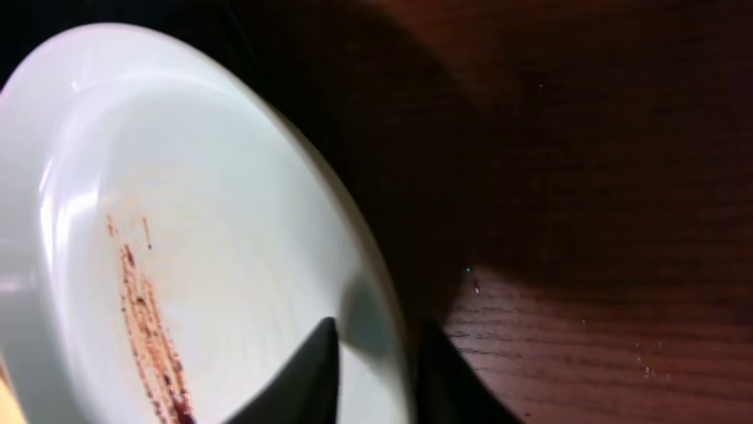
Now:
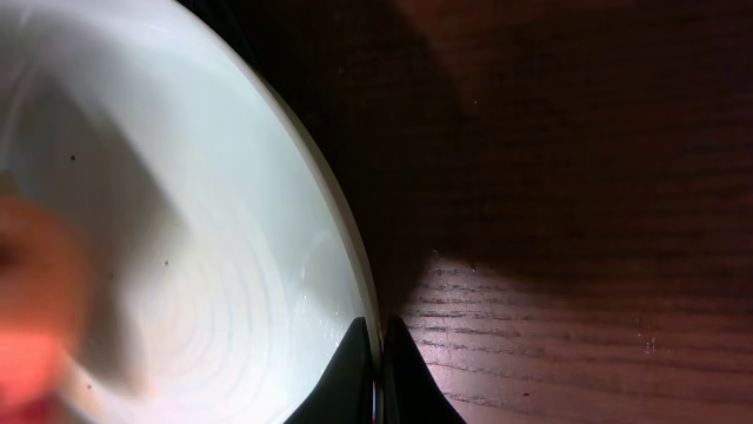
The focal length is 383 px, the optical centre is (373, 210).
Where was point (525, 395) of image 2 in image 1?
[526, 415]
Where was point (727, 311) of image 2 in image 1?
[724, 338]
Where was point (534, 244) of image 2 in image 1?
[537, 268]
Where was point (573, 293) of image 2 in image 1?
[574, 317]
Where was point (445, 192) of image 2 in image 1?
[451, 216]
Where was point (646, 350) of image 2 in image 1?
[645, 374]
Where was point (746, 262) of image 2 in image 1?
[742, 291]
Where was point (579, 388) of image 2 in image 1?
[579, 409]
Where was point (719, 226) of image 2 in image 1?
[716, 256]
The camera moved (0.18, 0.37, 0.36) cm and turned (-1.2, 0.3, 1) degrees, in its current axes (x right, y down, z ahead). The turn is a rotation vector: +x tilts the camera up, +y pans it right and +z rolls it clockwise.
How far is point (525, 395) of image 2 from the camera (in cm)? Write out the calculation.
Match in image 1: (526, 415)
Lens distortion: small
Without the rotation = (526, 415) rotated by (1.2, -0.3, -1) degrees = (525, 402)
Shift in y = 402 − 395 = 7 px, too small to triangulate
Depth ≈ 10.4 cm
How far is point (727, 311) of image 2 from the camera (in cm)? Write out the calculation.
Match in image 1: (724, 338)
Lens distortion: small
Without the rotation = (724, 338) rotated by (1.2, -0.3, -1) degrees = (720, 323)
Shift in y = 323 − 311 = 12 px
Pixels from centre = 323 − 210 = 113 px
Depth = (focal length × move down − pixels from centre × move ahead) ÷ shift = (383 × 0.37 − 113 × 0.36) ÷ 12 = (141.71 − 40.68) ÷ 12 = 101.03 ÷ 12 = 8.4 cm
